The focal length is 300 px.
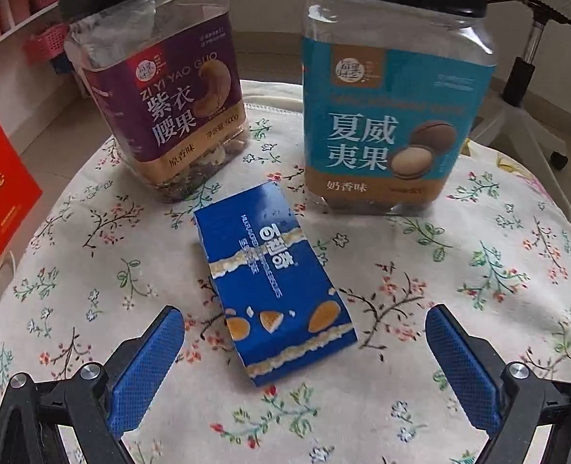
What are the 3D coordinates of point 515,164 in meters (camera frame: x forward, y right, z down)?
(0.221, 0.223, -0.066)

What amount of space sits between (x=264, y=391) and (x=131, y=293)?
0.334 feet

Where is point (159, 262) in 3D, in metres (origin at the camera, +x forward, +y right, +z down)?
(0.179, -0.081, 0.020)

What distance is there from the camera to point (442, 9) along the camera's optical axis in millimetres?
81

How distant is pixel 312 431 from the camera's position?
0.404 ft

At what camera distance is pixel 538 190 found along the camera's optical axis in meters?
0.203

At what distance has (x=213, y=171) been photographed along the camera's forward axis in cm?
21.9

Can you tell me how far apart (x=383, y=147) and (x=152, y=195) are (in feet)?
0.554

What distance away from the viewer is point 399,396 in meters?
0.128

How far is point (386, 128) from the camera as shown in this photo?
0.132 meters

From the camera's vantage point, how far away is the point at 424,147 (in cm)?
13.8

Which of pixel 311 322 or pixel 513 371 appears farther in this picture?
pixel 311 322

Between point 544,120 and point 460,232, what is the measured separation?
109.5 cm

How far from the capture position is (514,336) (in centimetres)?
13.4

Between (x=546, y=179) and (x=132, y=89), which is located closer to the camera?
(x=132, y=89)

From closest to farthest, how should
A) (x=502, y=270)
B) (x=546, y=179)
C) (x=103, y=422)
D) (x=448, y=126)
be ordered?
1. (x=103, y=422)
2. (x=448, y=126)
3. (x=502, y=270)
4. (x=546, y=179)

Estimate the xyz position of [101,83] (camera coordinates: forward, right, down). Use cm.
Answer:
(12.5, -10.2, -8.0)

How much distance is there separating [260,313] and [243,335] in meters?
0.013

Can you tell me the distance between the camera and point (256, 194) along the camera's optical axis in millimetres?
176

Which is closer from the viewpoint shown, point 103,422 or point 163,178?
point 103,422

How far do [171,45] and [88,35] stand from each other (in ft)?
0.169

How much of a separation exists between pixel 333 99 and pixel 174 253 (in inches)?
5.15

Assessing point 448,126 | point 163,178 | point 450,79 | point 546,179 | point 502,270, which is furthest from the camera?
point 546,179
